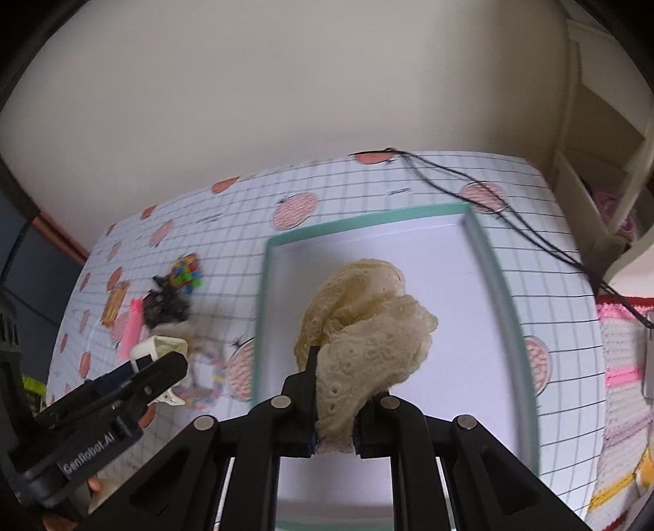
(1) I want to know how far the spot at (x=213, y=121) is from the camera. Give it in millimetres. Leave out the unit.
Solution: 363
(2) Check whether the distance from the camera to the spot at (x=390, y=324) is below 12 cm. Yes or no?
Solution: Yes
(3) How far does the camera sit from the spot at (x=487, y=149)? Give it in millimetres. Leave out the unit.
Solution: 334
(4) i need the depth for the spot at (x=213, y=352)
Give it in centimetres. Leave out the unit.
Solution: 25.8
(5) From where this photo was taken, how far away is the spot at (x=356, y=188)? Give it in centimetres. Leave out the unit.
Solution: 32.4
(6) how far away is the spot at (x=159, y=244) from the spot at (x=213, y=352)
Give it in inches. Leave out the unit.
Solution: 12.1
